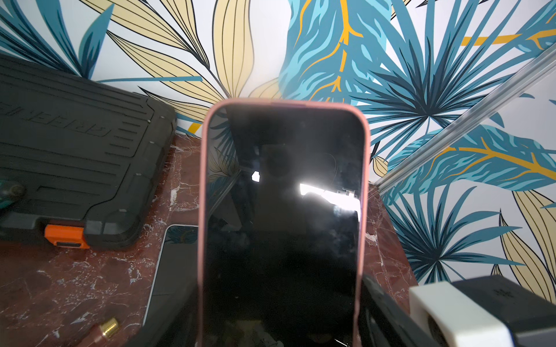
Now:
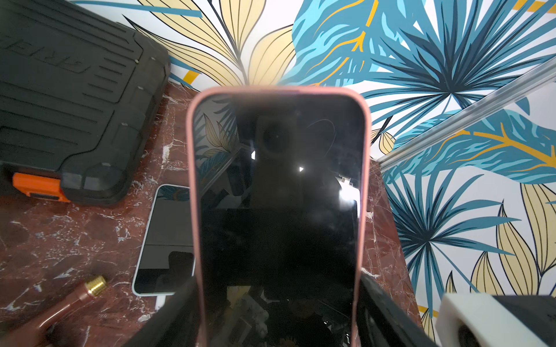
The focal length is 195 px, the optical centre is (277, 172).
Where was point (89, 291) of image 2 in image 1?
[103, 334]
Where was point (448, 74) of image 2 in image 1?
[422, 100]
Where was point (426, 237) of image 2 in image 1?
[436, 256]
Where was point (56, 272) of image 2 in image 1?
[73, 317]
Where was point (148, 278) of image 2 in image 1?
hidden
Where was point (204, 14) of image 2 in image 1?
[203, 78]
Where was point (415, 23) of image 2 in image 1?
[381, 65]
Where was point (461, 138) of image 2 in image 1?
[449, 155]
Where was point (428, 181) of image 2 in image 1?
[426, 198]
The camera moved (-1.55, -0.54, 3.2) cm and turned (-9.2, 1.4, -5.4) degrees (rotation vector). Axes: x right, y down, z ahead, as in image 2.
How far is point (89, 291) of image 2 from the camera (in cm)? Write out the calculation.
Match in image 1: (103, 334)
Lens distortion: small, but non-square pixels can throw off triangulation
Depth by eye ~ 22.4 cm
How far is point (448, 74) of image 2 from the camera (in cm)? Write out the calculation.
Match in image 1: (422, 100)
Lens distortion: small, but non-square pixels can throw off triangulation
Depth by eye ~ 45.0 cm
